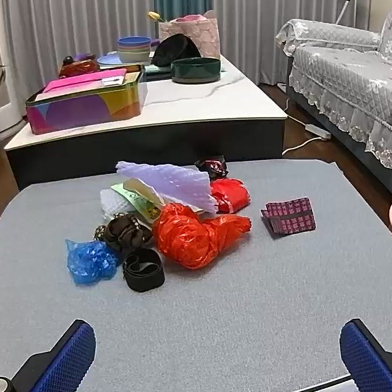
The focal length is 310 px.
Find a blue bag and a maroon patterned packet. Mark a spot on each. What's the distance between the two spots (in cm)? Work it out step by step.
Blue bag: pixel (88, 262), depth ≈ 37.5 cm
Maroon patterned packet: pixel (292, 218), depth ≈ 46.0 cm
Offset across the image ≈ 28.6 cm
Depth offset = 46.0 - 37.5 = 8.5 cm
Straight-line distance = √(offset across the image² + depth offset²) = √(28.6² + 8.5²) = 29.8 cm
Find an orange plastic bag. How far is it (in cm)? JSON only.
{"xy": [196, 234], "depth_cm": 37.8}
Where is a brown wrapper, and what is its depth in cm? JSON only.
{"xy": [123, 232], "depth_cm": 38.8}
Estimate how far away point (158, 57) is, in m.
0.857
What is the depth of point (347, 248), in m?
0.432
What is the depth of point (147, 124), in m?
0.545
